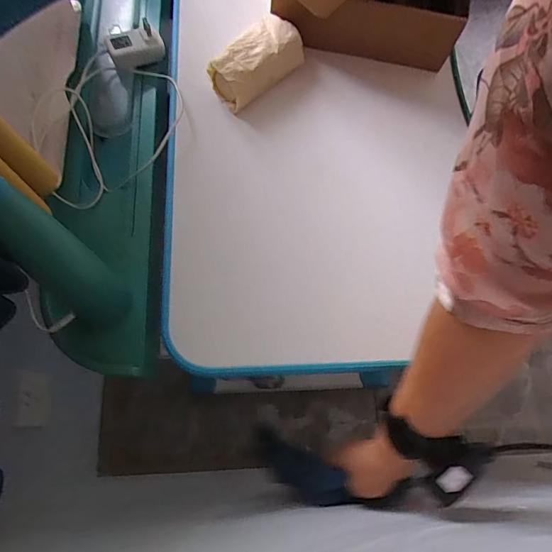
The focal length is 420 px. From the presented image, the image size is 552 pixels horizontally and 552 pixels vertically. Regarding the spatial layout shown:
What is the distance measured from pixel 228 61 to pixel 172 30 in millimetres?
172

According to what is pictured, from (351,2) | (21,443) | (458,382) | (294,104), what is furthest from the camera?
(21,443)

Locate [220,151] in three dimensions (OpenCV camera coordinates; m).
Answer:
(-0.074, -0.166, 0.557)

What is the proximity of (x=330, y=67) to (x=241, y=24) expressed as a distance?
0.147 metres

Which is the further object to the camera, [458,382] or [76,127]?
[76,127]

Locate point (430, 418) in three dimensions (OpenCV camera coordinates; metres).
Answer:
(0.141, 0.130, 0.380)

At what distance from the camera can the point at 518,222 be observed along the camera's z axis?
0.231 meters

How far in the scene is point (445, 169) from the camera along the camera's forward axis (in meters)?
0.706

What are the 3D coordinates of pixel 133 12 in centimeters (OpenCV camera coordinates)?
(-19.4, -35.9, 56.8)

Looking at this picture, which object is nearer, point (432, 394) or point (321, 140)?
point (432, 394)

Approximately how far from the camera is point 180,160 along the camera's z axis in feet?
1.793

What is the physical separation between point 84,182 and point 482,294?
480mm

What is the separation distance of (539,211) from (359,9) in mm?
436

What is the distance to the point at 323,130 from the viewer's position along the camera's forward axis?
0.622m

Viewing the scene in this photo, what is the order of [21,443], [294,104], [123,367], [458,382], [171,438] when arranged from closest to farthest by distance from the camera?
[458,382] < [123,367] < [294,104] < [21,443] < [171,438]

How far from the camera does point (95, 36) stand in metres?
0.606

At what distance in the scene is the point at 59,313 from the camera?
0.443m

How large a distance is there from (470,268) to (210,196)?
0.406m

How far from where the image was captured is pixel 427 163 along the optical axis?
698mm

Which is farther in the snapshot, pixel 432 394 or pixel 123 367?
pixel 123 367

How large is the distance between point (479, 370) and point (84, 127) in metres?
0.547

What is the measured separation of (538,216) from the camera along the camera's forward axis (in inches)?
8.71

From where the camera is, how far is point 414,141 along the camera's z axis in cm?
67.8
